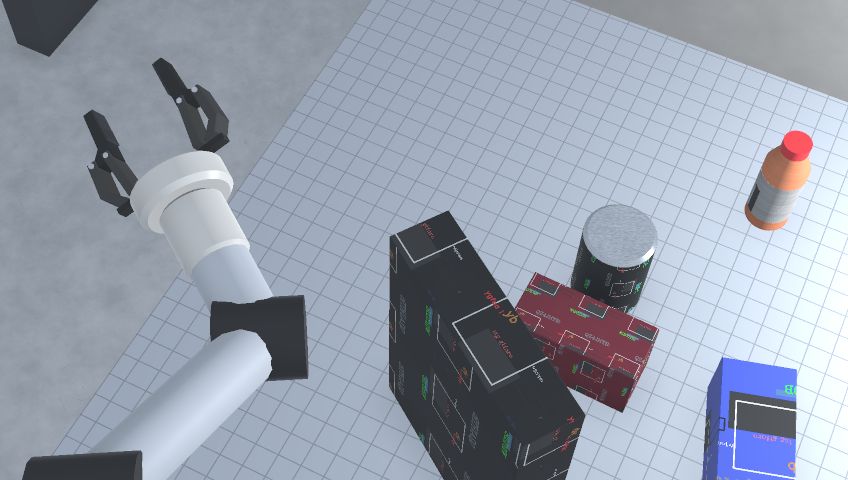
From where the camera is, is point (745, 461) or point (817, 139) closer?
point (745, 461)

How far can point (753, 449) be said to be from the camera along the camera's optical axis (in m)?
1.18

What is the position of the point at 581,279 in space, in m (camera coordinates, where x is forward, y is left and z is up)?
(1.293, -0.160, -0.040)

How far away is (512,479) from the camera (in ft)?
3.30

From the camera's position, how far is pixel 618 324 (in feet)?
4.06

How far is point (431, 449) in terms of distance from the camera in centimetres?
121.9

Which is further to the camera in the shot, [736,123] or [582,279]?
[736,123]

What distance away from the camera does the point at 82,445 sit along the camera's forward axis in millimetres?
1235

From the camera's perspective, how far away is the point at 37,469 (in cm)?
77.3

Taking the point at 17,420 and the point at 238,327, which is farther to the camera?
the point at 17,420

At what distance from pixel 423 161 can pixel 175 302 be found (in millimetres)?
319

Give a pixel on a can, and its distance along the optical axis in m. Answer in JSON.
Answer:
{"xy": [615, 256], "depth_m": 1.238}

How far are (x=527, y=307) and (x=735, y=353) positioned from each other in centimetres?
23.4

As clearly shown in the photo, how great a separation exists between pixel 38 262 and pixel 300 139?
44.53 inches

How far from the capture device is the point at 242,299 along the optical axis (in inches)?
36.44

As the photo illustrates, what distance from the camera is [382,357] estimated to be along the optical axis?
1.29 m

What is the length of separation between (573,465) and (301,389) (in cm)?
28.0

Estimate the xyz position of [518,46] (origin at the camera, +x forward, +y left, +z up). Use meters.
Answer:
(1.525, -0.113, 0.232)
